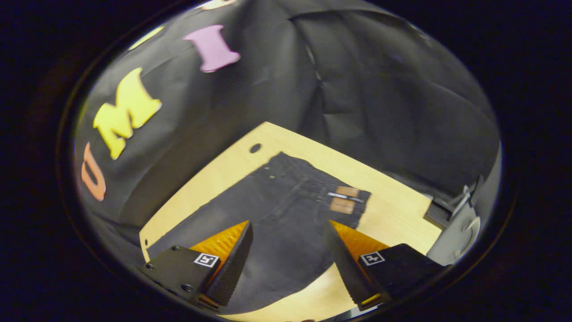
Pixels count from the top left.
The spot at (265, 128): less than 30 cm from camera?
No.
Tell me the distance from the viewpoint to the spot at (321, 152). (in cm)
39.8 cm.
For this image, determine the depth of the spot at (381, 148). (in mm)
821 mm.
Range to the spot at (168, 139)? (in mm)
427 mm.
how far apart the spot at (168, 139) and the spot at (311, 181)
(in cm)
57.5 cm.
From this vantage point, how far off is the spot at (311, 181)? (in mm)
331 mm.
